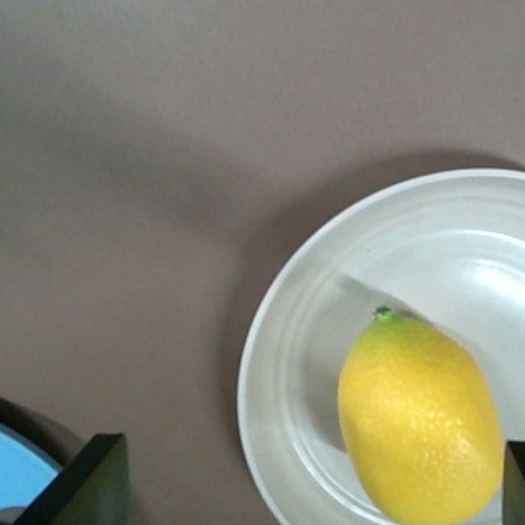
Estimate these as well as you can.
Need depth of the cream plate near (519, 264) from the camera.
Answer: Somewhere near 28.1 centimeters.
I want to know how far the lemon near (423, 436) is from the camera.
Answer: The lemon near (423, 436) sits about 23.5 centimeters away.
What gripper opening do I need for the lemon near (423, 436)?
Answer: About 6.0 centimeters, judging by the image.
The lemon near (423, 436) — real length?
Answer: It comes to about 8.7 centimeters.
